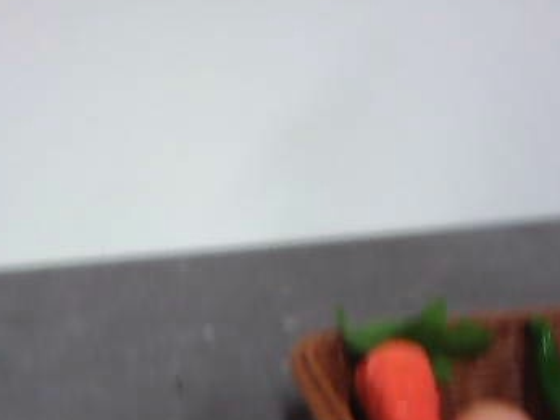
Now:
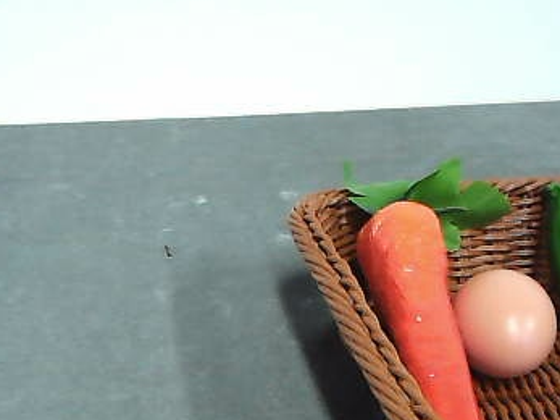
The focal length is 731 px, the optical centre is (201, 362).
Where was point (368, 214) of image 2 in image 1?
[363, 354]
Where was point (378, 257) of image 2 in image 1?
[373, 400]
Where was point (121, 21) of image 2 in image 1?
[130, 171]
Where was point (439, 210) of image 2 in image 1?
[429, 348]
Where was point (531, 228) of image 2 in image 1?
[518, 360]
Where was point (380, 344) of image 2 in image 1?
out of view
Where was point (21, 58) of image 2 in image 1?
[39, 207]
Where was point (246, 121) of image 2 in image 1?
[248, 252]
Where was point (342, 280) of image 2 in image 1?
out of view
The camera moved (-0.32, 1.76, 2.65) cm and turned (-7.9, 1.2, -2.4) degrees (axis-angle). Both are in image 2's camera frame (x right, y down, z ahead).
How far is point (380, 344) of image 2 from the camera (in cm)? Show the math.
Same point in image 1: out of view, so can't triangulate
Estimated depth ≈ 26.5 cm
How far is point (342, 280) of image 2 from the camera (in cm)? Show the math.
Same point in image 1: out of view, so can't triangulate
Estimated depth ≈ 30.5 cm
